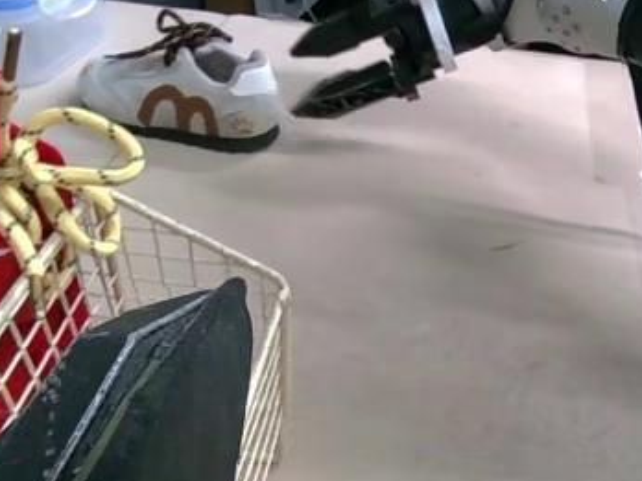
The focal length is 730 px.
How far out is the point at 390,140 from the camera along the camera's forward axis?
1.803 ft

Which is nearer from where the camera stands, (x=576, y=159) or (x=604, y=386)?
(x=604, y=386)

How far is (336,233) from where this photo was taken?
18.47 inches

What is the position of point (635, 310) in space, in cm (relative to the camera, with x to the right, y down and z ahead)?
(18.6, 4.1, 40.9)

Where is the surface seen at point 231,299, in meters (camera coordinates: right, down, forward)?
(-0.011, 0.007, 0.094)

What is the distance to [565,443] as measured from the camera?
1.119 ft

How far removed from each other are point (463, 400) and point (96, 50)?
468 mm

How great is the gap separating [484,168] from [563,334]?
0.165 m

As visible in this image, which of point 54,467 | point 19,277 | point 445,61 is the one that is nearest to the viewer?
point 54,467

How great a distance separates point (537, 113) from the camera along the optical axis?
22.95 inches

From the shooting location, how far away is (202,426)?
8.0 cm

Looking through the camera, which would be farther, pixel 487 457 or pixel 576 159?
pixel 576 159

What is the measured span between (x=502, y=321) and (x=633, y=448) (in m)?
0.101

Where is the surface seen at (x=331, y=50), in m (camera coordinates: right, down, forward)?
(0.009, -0.138, 0.531)

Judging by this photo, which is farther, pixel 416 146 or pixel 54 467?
pixel 416 146

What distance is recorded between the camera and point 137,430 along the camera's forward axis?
66mm

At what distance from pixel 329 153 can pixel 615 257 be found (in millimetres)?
216

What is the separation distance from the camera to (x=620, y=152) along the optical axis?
53.9 cm

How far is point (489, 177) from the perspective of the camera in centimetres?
51.3

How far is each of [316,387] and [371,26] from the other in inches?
9.98

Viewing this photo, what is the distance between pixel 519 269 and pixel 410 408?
0.418 ft

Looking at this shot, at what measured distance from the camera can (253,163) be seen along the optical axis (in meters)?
0.532

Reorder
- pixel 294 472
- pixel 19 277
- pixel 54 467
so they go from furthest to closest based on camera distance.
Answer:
pixel 294 472 → pixel 19 277 → pixel 54 467
